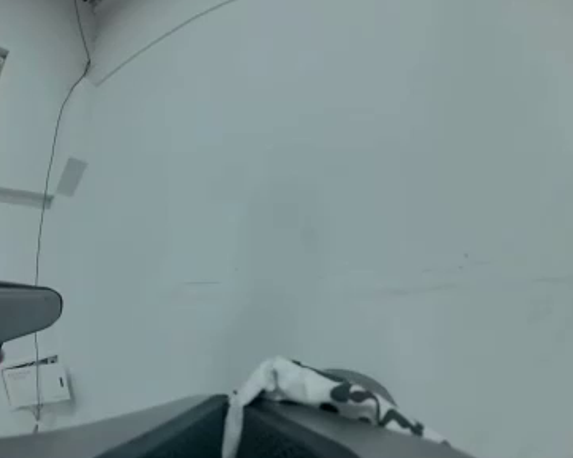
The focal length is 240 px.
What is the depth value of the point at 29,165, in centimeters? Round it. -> Maybe 74 cm.
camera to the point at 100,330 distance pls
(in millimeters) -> Around 784 mm.
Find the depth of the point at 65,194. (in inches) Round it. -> The depth is 36 in.
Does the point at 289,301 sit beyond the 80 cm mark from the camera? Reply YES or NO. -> NO
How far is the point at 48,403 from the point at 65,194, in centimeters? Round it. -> About 110 cm apart.
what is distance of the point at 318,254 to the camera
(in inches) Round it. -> 25 in from the camera.
